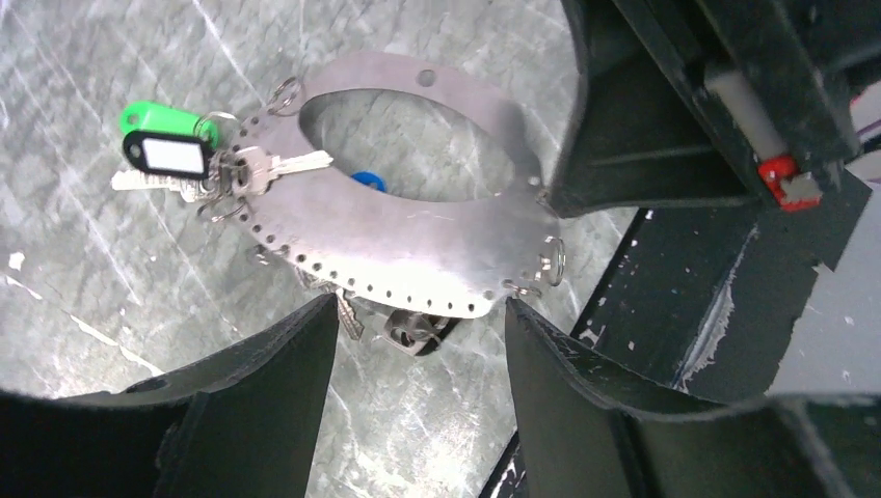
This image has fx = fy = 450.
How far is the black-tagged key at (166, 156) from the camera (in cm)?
20.9
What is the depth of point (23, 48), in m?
0.226
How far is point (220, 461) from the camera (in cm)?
6.9
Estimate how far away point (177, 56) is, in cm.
23.7
